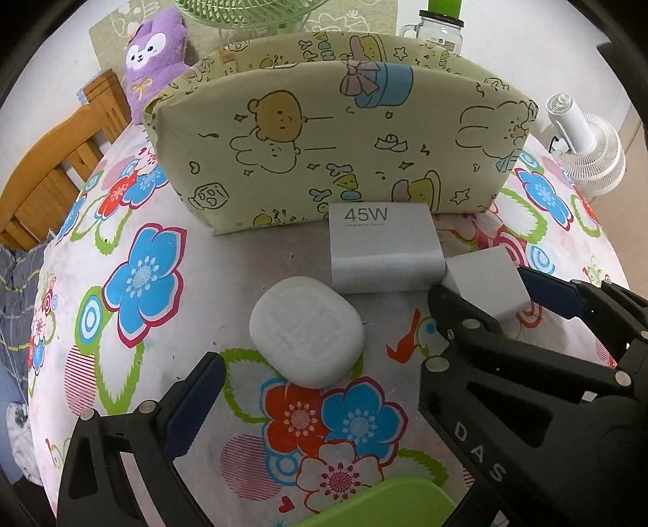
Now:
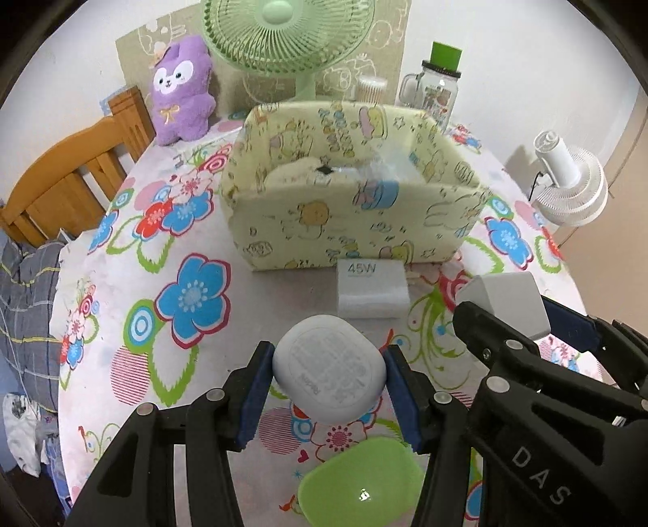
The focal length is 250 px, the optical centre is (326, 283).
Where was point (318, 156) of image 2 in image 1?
hidden
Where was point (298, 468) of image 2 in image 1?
[279, 518]
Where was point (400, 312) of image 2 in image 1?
[431, 280]
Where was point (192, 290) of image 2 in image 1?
[142, 270]
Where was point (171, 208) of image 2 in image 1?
[135, 180]
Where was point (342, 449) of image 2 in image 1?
[344, 496]
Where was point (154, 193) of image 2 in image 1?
[122, 169]
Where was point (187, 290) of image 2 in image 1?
[137, 269]
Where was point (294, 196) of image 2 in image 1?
[240, 88]
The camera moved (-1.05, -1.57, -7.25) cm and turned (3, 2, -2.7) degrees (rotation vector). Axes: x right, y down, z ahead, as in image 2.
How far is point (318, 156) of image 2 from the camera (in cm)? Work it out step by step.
Same point in image 1: hidden, so can't triangulate
Depth ~ 26.5 cm
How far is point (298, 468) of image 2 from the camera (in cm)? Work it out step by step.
Same point in image 1: (279, 518)
Lens distortion: too large to triangulate
Depth ~ 14.5 cm
